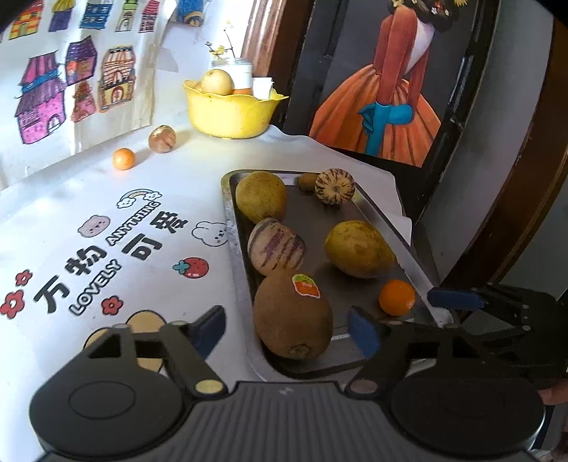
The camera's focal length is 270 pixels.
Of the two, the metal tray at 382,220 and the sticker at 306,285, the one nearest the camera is the sticker.
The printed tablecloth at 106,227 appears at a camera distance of 8.9 inches.
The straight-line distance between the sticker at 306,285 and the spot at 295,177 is 9.8 inches.
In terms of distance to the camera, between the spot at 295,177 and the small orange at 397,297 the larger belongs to the spot at 295,177.
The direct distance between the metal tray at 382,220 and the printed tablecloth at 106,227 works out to 12.8 inches.
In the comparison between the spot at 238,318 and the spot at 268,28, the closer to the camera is the spot at 238,318.
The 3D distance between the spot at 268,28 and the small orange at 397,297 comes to 23.5 inches.
